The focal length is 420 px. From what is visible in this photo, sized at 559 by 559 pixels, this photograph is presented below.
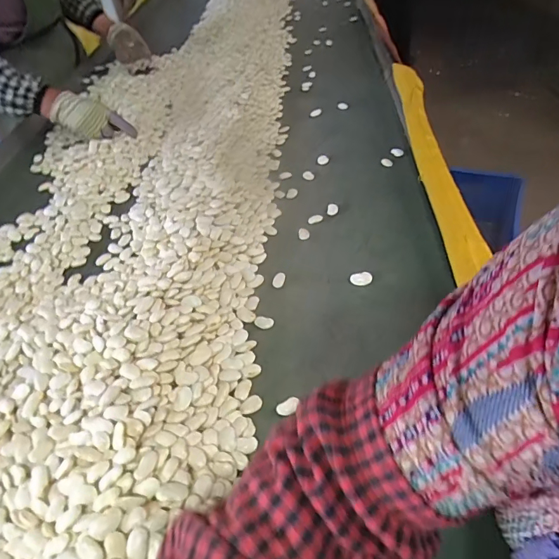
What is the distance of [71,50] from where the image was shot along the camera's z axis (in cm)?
111.4

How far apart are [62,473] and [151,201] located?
1.549ft

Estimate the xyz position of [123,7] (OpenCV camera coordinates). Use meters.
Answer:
(-0.856, -1.497, 2.334)

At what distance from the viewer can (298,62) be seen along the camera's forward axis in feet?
3.958

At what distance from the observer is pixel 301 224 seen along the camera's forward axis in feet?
2.155

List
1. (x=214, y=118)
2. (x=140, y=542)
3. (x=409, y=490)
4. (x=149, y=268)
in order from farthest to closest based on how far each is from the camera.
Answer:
(x=214, y=118) > (x=149, y=268) > (x=140, y=542) > (x=409, y=490)

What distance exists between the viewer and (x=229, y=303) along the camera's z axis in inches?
21.07

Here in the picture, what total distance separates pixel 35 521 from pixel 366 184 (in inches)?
24.52

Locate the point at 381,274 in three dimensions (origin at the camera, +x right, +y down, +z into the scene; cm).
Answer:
(13.5, -0.6, 56.0)

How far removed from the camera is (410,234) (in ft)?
1.991

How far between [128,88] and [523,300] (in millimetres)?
1184

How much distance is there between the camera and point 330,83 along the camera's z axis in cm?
105.0

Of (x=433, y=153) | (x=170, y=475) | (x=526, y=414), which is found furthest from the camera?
(x=433, y=153)

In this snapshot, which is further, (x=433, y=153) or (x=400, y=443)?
(x=433, y=153)

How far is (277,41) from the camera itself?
127.3cm

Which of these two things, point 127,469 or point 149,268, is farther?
point 149,268

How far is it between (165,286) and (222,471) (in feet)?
0.802

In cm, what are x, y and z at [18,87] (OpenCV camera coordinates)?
(-52.1, -38.3, 84.8)

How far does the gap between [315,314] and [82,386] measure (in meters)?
0.272

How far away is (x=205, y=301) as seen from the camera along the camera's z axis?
0.531 meters

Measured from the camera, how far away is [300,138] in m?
0.876

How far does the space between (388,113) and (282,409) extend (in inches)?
30.67

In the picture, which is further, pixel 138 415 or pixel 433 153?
pixel 433 153
